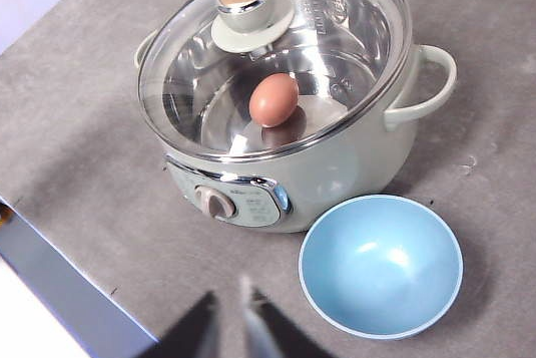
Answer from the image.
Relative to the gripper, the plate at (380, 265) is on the right.
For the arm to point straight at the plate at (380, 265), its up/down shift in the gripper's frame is 11.4 cm down.
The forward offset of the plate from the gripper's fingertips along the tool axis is 23.5 cm.
